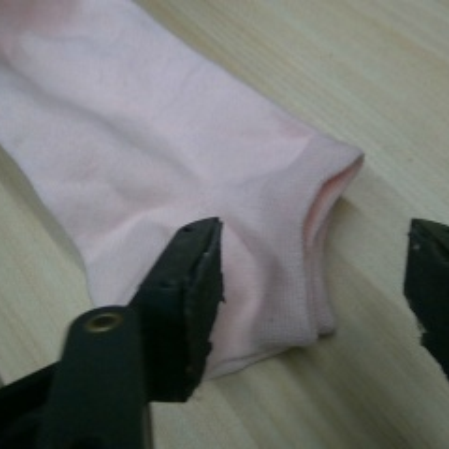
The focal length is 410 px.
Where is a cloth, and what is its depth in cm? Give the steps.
Location: (150, 146)
Edges: (79, 248), (202, 58)
Apparent size = √((202 − 79)² + (248 − 58)²) = 226 px
Actual size ≈ 8.2 cm
Distance = focal length × actual size ÷ apparent size = 410 × 8.2 ÷ 226 = 14.9 cm
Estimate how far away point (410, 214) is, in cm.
13.5
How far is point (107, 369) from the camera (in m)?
0.056
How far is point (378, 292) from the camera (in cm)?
12.7
